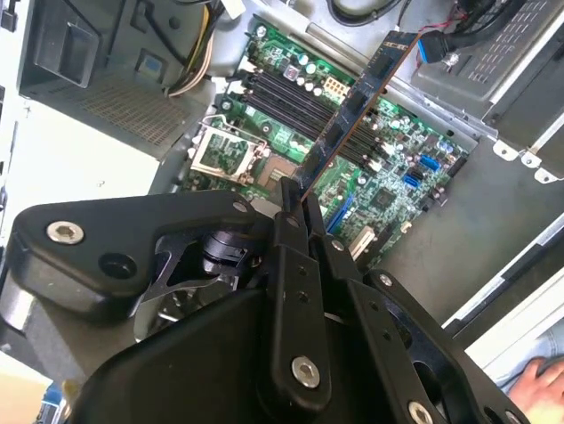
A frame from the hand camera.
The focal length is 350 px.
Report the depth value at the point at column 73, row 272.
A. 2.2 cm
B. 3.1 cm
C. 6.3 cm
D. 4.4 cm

C

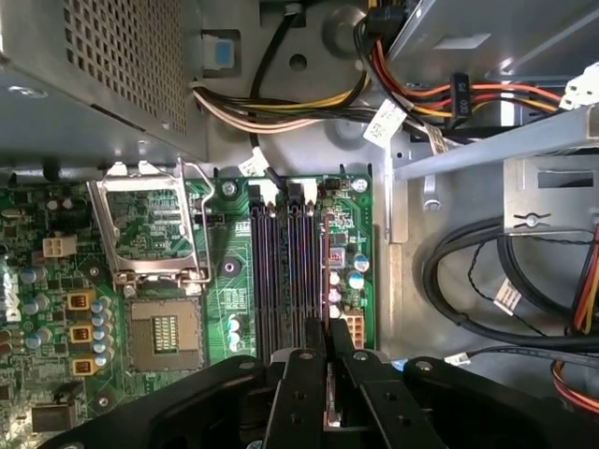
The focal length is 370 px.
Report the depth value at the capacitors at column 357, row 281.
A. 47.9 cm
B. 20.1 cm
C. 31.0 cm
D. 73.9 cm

B

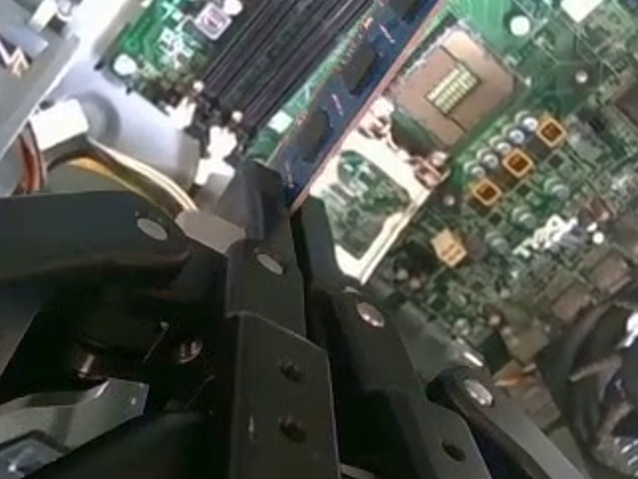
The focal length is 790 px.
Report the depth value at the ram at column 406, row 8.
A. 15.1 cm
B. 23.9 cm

A

